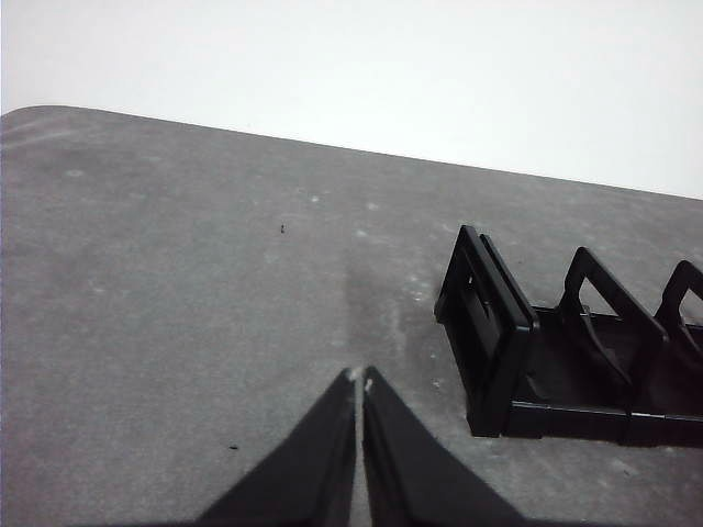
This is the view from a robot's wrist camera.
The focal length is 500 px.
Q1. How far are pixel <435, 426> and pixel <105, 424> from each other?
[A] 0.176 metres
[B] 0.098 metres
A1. A

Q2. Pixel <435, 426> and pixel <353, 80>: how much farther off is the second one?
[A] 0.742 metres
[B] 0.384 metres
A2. B

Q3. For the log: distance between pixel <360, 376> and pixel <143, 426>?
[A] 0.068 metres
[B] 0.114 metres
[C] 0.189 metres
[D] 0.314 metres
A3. C

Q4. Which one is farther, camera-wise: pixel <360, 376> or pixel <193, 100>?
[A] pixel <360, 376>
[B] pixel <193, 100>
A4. B

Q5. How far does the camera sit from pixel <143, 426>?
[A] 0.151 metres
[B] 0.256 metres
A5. B

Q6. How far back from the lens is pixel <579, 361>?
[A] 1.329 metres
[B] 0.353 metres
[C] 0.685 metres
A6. B

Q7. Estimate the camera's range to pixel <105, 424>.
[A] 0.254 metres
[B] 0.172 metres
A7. A

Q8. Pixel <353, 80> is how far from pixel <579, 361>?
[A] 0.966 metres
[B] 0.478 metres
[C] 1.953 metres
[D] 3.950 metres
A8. B

